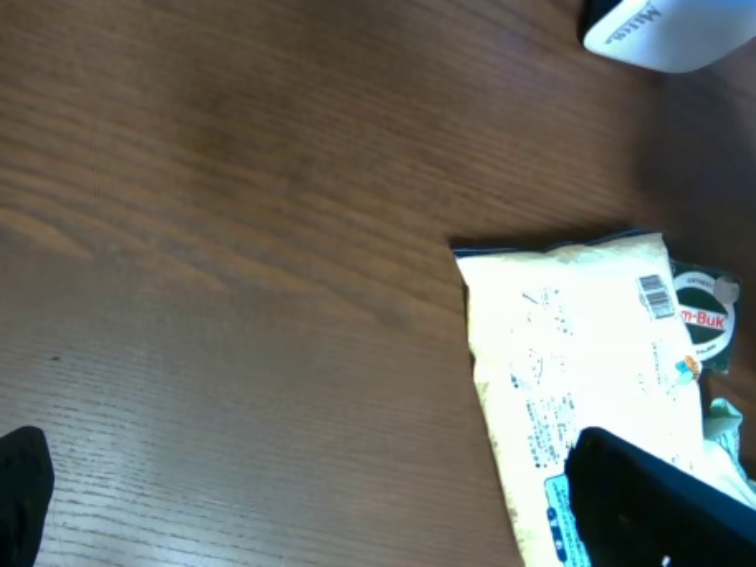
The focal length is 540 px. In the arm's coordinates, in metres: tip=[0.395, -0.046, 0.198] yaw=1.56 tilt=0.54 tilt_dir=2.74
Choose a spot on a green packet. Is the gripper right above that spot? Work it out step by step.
Green packet: pixel (707, 286)
Spot straight below the gripper: (219, 345)
Gap right in the picture ≈ 0.298 m
Gap up in the picture ≈ 0.036 m
Picture right, in the arm's axes = (cos(yaw), sin(yaw)) = (cos(1.56), sin(1.56)) = (0.011, 1.000)
Picture up, in the arm's axes = (-sin(yaw), cos(yaw)) = (-1.000, 0.011)
Move = gap right · picture right + gap up · picture up = 0.298 · (0.011, 1.000) + 0.036 · (-1.000, 0.011) = (-0.033, 0.298) m
New position = tip + move = (0.395, -0.046) + (-0.033, 0.298) = (0.362, 0.252) m
Length of the move = √((-0.033)² + 0.298²) = 0.300 m
Lined up (within 0.02 m)? 0.300 ≥ 0.02, so no
